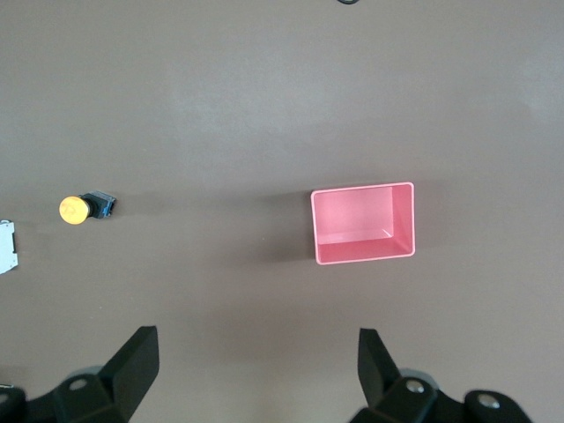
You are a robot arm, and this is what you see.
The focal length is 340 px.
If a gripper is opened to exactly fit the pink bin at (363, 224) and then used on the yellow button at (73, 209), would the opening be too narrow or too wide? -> Too wide.
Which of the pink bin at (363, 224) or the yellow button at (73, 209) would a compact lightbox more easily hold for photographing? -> The yellow button.
